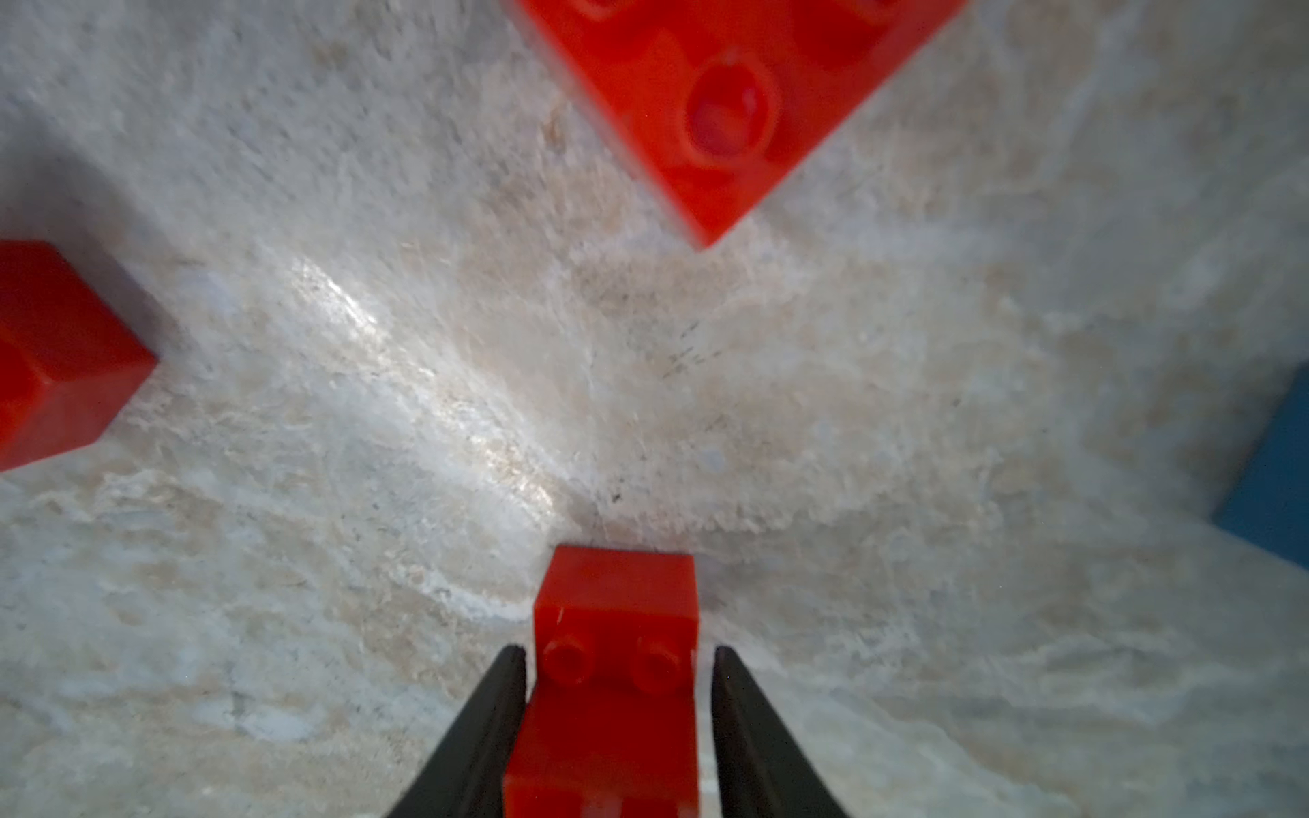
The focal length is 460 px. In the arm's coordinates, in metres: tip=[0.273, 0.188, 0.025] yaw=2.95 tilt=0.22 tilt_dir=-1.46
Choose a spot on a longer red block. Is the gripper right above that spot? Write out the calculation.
Longer red block: at (656, 75)
Spot straight below the gripper: (634, 623)
Error right in the image ~ 0.004 m
Error up in the image ~ 0.091 m
Image right, in the arm's axes = (cos(yaw), sin(yaw)) = (cos(2.95), sin(2.95)) = (-0.982, 0.190)
Image up, in the arm's axes = (-sin(yaw), cos(yaw)) = (-0.190, -0.982)
Move = error right * image right + error up * image up = 0.004 * (-0.982, 0.190) + 0.091 * (-0.190, -0.982) = (-0.021, -0.089) m
Target = tip + move = (0.273, 0.188) + (-0.021, -0.089) = (0.252, 0.099) m
Distance to move = sqrt((-0.021)**2 + (-0.089)**2) = 0.091 m
Lined up (within 0.02 m)? 0.091 >= 0.02, so no
